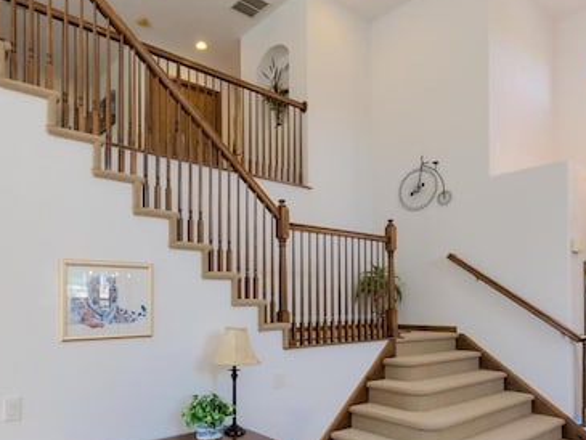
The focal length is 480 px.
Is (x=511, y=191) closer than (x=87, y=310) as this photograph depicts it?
No

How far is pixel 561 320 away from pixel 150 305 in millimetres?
3897

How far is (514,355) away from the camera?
4.96 metres

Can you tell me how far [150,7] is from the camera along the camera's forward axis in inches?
243

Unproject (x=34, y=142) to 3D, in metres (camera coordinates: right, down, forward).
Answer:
(-1.45, -0.43, 2.57)

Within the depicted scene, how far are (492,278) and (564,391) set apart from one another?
1239 mm

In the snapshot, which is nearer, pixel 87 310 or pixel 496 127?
pixel 87 310

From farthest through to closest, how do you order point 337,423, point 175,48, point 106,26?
point 175,48 > point 337,423 > point 106,26

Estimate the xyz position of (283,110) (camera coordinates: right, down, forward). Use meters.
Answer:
(-0.14, -1.27, 5.74)

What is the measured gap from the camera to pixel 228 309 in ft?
11.0

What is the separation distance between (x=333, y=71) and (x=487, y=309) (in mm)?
3329

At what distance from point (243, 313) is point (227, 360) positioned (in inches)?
20.7

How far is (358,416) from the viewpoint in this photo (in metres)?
4.04

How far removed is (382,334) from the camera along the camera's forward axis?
4.54 m

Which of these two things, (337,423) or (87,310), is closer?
(87,310)

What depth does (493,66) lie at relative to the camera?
560cm

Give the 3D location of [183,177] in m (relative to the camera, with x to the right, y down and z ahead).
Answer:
(-0.98, -0.37, 4.20)

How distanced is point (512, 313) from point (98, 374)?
13.5ft

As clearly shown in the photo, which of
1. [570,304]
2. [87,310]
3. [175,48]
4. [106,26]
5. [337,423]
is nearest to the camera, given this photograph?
[87,310]

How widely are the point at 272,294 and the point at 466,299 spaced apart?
105 inches

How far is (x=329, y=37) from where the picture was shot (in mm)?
6180

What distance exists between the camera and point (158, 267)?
3.00 meters

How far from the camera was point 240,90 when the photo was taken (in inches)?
227
